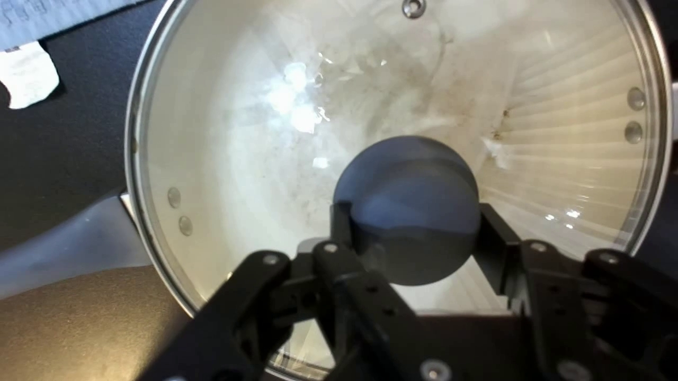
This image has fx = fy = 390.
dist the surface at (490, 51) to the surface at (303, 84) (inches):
4.6
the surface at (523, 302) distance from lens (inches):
4.1
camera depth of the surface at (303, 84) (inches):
9.9
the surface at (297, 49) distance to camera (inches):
9.5
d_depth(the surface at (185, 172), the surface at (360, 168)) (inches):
2.6
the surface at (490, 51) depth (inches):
9.4
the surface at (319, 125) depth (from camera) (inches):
10.4
